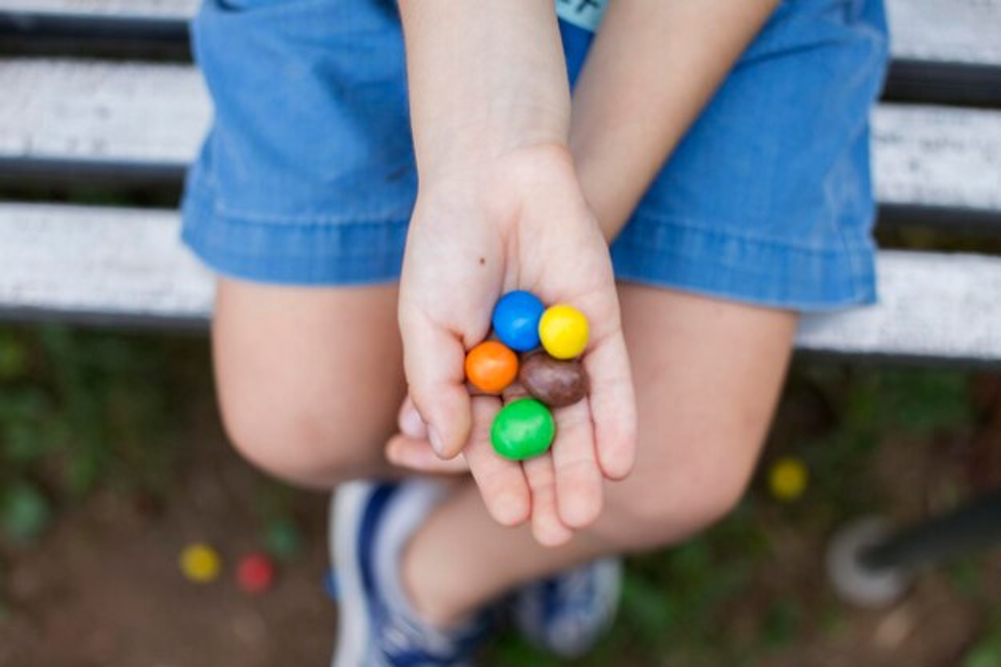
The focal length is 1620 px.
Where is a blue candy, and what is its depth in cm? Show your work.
Pixel: (518, 320)
Endpoints: (518, 290), (518, 351)
Span in pixels = 351 - 290 = 61 px
True span ≈ 1.7 cm
Depth = focal length * true span / span in pixels = 1620 * 1.7 / 61 = 45.1 cm
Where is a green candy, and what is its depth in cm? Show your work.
Pixel: (523, 429)
Endpoints: (494, 448), (552, 413)
Span in pixels = sqrt((552 - 494)^2 + (448 - 413)^2) = 68 px
True span ≈ 1.9 cm
Depth = focal length * true span / span in pixels = 1620 * 1.9 / 68 = 45.3 cm
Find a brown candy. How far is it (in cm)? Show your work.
Pixel: (554, 379)
Endpoints: (522, 368), (587, 389)
Span in pixels = sqrt((587 - 522)^2 + (389 - 368)^2) = 68 px
True span ≈ 2.0 cm
Depth = focal length * true span / span in pixels = 1620 * 2.0 / 68 = 47.6 cm
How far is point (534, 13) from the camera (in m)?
0.492
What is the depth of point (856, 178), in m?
0.574
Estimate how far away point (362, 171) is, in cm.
53.4
